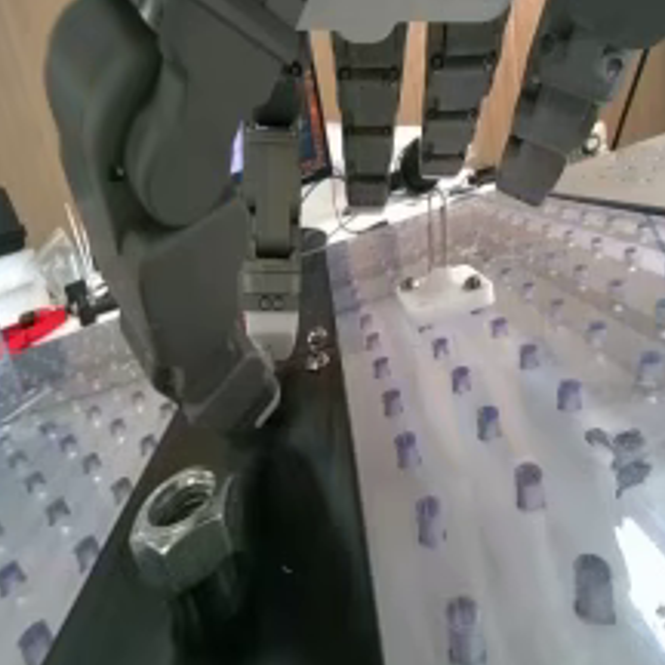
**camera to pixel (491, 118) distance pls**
approx. 234.8 centimetres

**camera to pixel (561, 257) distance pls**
approx. 20.6 centimetres

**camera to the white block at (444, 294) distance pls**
approx. 18.9 centimetres

